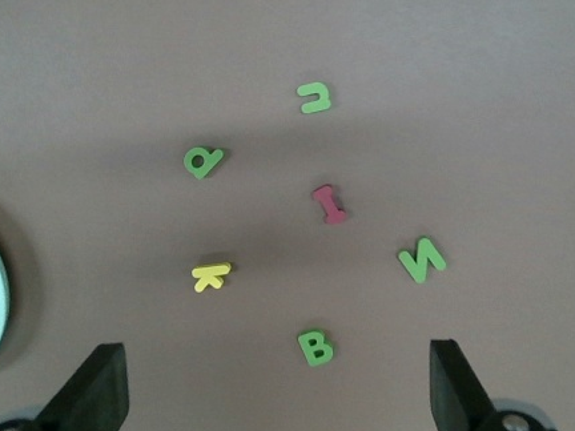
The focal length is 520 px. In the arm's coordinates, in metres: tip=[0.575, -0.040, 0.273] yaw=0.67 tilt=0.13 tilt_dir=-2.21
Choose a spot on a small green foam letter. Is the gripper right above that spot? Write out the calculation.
Small green foam letter: pixel (317, 349)
Spot straight below the gripper: (336, 184)
Offset right in the image: about -0.016 m
Offset up in the image: about -0.146 m
Image right, in the arm's axes = (cos(yaw), sin(yaw)) = (cos(0.67), sin(0.67)) = (0.784, 0.621)
Image up, in the arm's axes = (-sin(yaw), cos(yaw)) = (-0.621, 0.784)
Move = offset right * image right + offset up * image up = -0.016 * (0.784, 0.621) + (-0.146) * (-0.621, 0.784) = (0.078, -0.124) m
Target = tip + move = (0.575, -0.040) + (0.078, -0.124) = (0.653, -0.164) m
Length of the move = sqrt(0.078^2 + (-0.124)^2) = 0.146 m
Lined up (within 0.02 m)? 0.146 >= 0.02, so no
